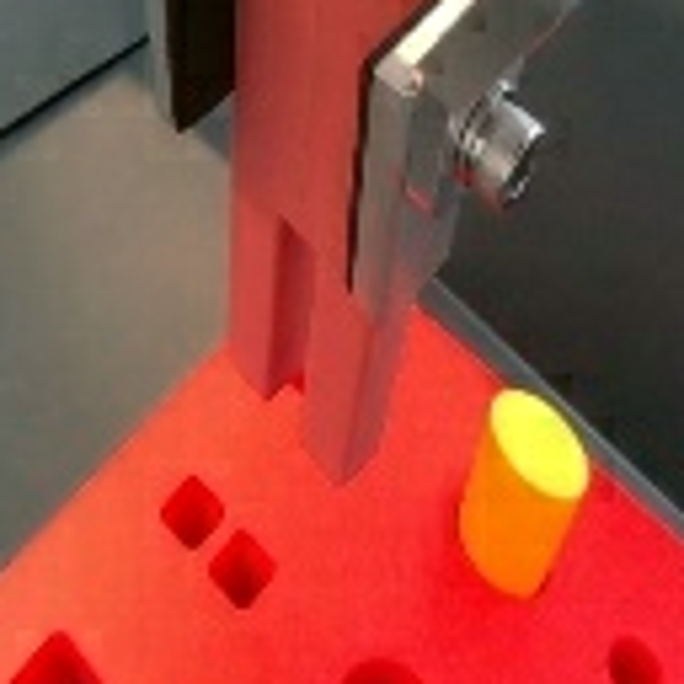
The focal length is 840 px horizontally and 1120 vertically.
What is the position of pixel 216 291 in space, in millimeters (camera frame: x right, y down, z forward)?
(-63, -19, 416)

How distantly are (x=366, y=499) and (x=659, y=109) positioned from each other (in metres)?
0.166

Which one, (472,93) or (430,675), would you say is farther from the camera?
(430,675)

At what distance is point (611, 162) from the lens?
14.28 inches

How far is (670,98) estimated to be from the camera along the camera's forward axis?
34.1cm

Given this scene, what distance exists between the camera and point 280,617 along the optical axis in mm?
285

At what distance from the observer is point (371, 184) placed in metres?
0.115

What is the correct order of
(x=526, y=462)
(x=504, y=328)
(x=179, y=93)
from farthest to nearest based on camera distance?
(x=504, y=328)
(x=526, y=462)
(x=179, y=93)

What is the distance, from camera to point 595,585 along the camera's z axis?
0.306 m

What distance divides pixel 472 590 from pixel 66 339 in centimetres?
21.1

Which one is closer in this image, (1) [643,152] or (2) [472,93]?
(2) [472,93]

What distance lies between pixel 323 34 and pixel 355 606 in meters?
0.192

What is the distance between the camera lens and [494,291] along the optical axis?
1.355ft

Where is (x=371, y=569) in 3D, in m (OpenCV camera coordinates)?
(0.010, 0.060, 0.298)

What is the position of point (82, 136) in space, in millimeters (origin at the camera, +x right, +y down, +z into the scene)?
(-147, -88, 459)

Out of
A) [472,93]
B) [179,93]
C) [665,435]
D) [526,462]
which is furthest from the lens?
[665,435]

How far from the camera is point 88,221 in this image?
0.428 metres

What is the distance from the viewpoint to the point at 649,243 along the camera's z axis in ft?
1.186

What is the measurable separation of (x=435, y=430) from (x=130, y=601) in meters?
0.125

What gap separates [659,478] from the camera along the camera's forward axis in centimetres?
38.5

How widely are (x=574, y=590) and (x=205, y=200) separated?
242 mm

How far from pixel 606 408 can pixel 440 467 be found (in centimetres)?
10.9

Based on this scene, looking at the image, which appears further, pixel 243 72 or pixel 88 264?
pixel 88 264
